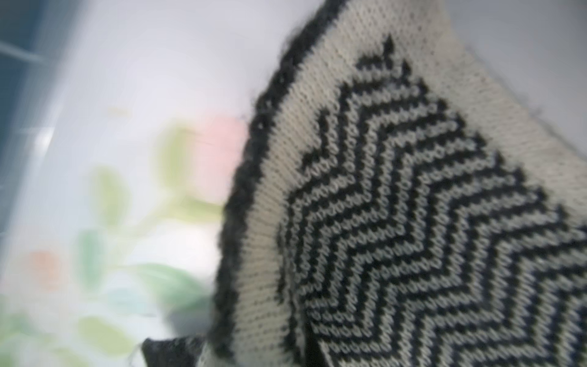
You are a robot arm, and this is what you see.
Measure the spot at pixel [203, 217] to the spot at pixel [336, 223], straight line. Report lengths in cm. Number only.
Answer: 7
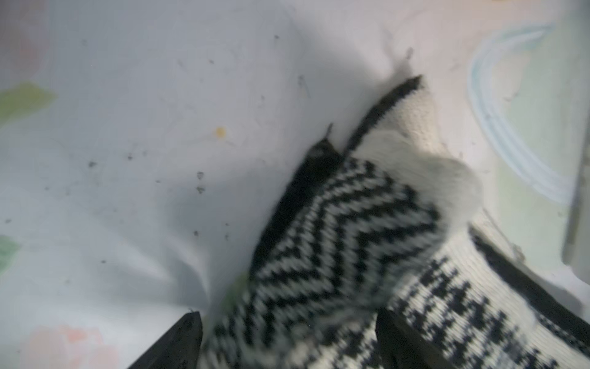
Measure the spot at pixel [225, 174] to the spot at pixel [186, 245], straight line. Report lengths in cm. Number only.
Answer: 4
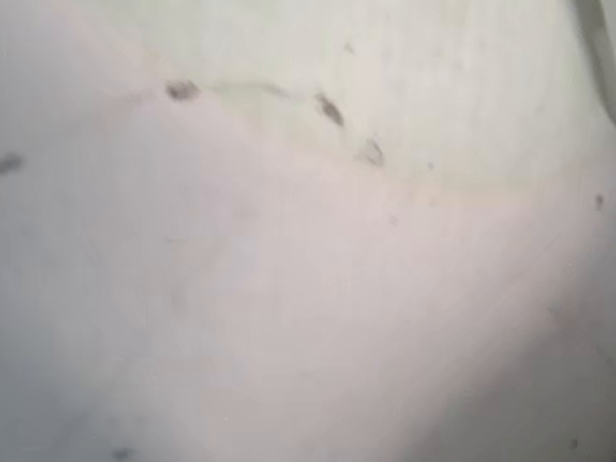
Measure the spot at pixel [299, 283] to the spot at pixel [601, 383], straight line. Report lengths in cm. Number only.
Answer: 7
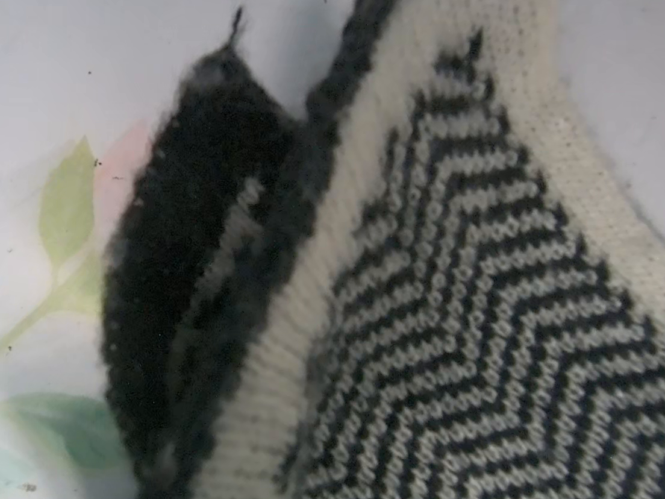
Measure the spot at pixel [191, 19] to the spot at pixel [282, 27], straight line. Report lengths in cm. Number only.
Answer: 3
